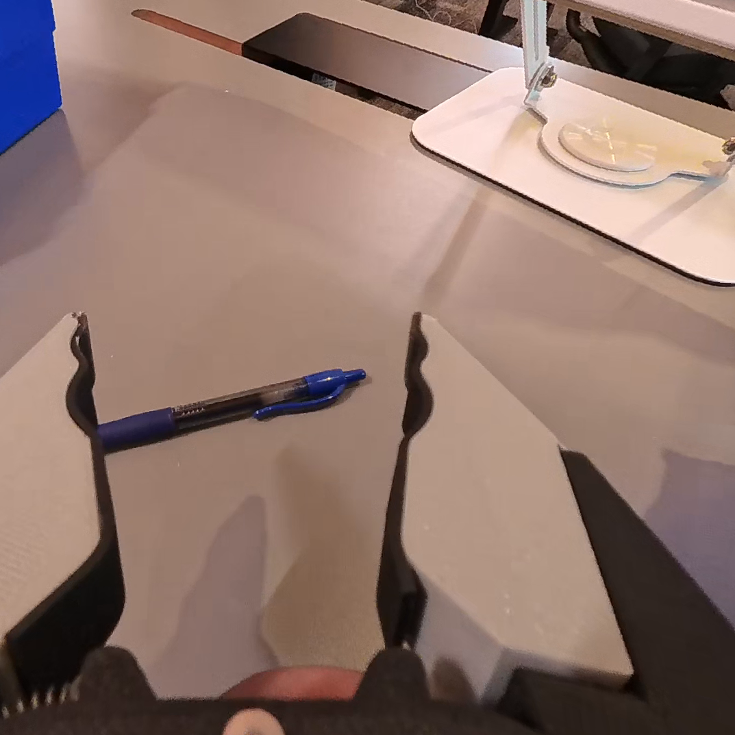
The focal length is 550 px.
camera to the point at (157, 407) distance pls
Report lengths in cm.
About 23.0 cm.
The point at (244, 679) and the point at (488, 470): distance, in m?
It's about 0.134 m.
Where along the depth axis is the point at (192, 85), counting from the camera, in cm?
Roughly 40.9 cm from the viewpoint.
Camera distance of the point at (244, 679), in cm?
I'd say 17.6 cm.
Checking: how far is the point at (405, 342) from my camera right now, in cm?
About 28.3 cm from the camera.
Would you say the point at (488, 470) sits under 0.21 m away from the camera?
yes
